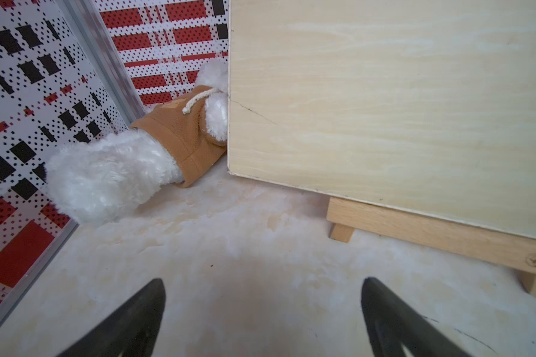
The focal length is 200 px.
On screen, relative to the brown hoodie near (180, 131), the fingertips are lower.
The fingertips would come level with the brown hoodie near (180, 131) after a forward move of 16.4cm.
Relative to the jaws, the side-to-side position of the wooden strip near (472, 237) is 14.9cm to the right.
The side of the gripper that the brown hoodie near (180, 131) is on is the left.
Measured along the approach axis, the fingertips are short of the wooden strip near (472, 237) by 4.7cm.
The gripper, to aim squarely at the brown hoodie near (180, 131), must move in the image up.
